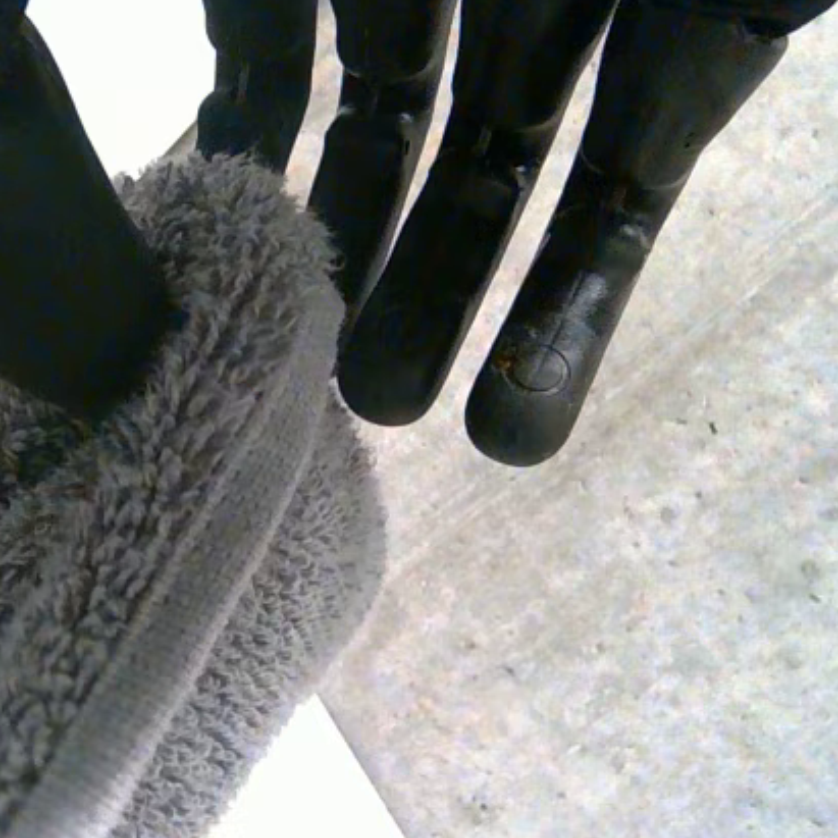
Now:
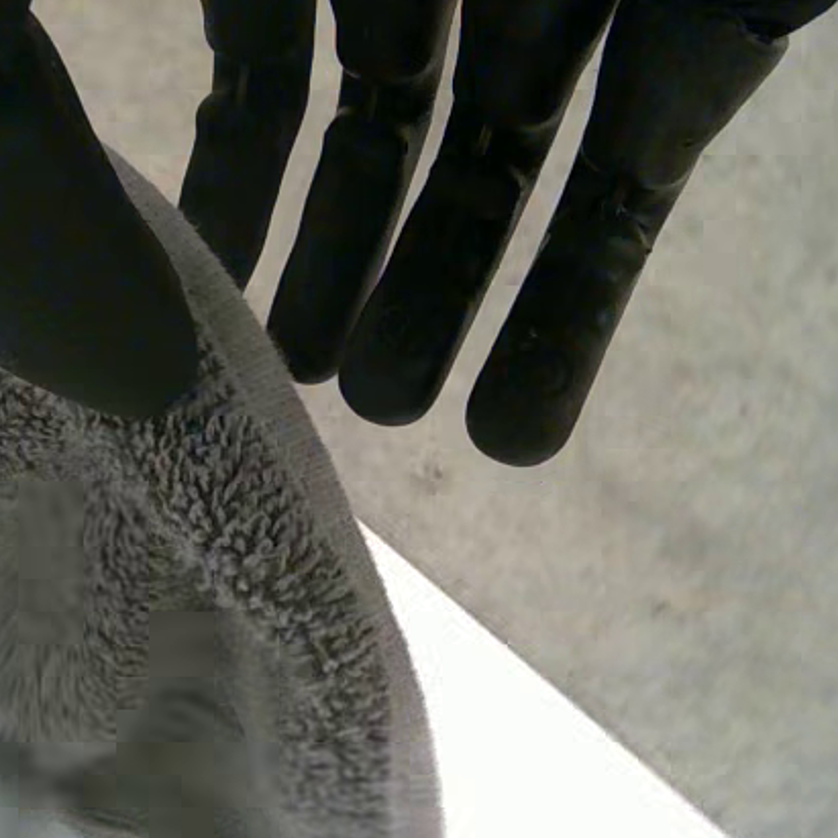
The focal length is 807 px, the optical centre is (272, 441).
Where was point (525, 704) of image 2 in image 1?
out of view
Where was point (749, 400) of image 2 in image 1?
out of view
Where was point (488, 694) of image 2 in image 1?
out of view
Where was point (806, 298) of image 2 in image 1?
out of view
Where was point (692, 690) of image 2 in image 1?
out of view
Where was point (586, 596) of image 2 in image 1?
out of view
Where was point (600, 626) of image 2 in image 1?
out of view
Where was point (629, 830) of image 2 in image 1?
out of view
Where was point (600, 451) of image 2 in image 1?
out of view
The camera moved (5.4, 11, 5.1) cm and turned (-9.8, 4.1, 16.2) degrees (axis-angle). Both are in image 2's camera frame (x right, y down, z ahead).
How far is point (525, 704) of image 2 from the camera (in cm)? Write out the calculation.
Same point in image 1: out of view, so can't triangulate
Depth by eye ≈ 60.1 cm
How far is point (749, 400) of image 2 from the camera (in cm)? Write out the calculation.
Same point in image 1: out of view, so can't triangulate
Depth by eye ≈ 58.4 cm
